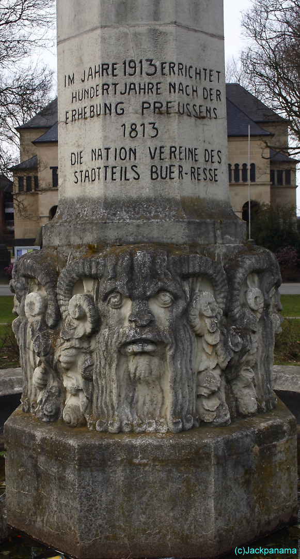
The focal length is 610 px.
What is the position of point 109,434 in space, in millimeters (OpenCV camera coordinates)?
(-228, 874, 3473)

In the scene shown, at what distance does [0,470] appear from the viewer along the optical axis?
473 centimetres

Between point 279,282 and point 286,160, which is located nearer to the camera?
point 279,282

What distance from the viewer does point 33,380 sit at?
3.95m

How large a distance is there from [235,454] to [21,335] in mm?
1594

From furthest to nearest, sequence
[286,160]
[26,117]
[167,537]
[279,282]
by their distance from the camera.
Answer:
1. [286,160]
2. [26,117]
3. [279,282]
4. [167,537]

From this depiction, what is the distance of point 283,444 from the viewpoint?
3.78 meters

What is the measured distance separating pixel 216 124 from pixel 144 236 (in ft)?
3.09

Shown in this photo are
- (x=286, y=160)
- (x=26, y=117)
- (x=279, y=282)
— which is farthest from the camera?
(x=286, y=160)

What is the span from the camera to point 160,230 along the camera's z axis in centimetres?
375

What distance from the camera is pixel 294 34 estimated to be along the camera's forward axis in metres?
21.8

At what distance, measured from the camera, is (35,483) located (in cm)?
366

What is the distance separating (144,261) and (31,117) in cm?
1562

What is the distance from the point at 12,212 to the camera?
66.4 m

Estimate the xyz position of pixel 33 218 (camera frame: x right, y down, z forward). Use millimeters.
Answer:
(-8493, -4435, 44906)

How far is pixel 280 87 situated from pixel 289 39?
169 cm

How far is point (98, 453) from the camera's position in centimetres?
338

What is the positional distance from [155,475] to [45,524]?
756 mm

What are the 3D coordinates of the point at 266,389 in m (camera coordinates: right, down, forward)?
(0.77, 0.72, 4.05)

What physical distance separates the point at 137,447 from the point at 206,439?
38 centimetres

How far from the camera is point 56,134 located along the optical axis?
135 feet

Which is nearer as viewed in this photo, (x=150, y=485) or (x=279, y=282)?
(x=150, y=485)

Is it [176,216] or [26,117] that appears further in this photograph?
[26,117]
